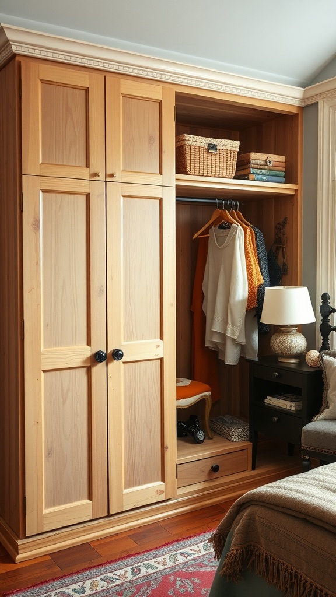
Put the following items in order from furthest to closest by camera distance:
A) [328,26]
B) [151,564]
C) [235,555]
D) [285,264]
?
[285,264] → [328,26] → [151,564] → [235,555]

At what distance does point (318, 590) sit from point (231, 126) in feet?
10.1

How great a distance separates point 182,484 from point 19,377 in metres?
1.19

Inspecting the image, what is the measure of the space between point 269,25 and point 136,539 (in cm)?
281

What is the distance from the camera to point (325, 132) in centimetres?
342

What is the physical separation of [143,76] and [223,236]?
3.65 ft

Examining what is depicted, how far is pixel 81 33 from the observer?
9.02ft

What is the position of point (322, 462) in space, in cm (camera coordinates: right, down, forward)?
(95, 101, 340)

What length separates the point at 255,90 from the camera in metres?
3.28

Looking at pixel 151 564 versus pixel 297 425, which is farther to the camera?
pixel 297 425

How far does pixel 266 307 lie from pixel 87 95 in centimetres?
153

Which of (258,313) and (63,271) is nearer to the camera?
(63,271)

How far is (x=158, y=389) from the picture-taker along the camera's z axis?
302 cm

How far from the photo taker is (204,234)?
374cm

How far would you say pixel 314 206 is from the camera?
3.52m

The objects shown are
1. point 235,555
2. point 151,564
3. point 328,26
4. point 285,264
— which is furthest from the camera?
point 285,264

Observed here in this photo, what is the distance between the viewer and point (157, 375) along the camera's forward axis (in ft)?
9.89

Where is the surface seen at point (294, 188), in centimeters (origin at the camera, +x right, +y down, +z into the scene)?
(82, -71, 355)

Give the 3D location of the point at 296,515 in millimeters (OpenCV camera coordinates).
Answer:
(398, 676, 1714)

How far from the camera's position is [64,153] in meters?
2.68

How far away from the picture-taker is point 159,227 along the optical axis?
2.99 metres

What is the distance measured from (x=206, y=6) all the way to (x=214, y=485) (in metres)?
2.63

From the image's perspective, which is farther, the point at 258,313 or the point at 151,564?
the point at 258,313
